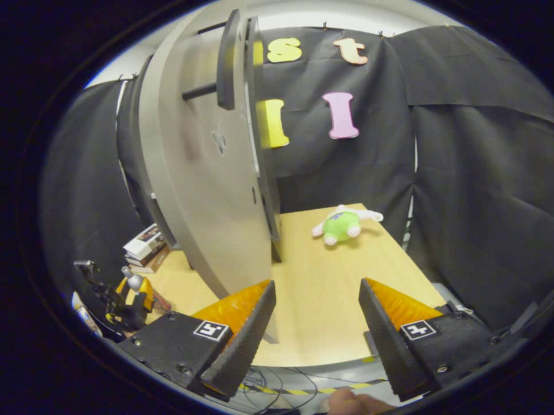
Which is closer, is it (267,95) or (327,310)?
(327,310)

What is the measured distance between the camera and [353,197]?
76.1 centimetres

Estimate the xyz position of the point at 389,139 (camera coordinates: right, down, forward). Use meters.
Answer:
(0.474, -0.351, 0.652)

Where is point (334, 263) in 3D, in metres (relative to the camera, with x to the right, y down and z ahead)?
(0.151, 0.175, 0.464)

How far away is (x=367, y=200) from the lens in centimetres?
76.1

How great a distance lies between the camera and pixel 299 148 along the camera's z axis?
27.21 inches

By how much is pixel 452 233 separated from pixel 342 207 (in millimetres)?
579

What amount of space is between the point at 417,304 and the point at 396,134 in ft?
2.765

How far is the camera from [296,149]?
69.2 centimetres

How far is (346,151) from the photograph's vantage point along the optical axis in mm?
689

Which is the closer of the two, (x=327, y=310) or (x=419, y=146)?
(x=327, y=310)

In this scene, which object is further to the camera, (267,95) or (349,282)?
(267,95)

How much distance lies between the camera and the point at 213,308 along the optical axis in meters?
0.099

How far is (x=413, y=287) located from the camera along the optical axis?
1.031 feet

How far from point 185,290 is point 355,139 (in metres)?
0.876

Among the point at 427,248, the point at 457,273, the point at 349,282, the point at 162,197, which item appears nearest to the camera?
the point at 162,197

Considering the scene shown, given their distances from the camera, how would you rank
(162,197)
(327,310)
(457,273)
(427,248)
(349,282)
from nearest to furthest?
(162,197) < (327,310) < (349,282) < (457,273) < (427,248)

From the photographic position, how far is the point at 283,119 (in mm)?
660

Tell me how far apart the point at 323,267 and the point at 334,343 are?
9.48 inches

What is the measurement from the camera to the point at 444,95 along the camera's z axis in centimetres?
37.7

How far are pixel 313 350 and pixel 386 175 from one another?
79.2 centimetres

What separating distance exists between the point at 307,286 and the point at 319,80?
2.846 ft

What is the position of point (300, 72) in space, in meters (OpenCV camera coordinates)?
(0.062, -0.671, 0.606)
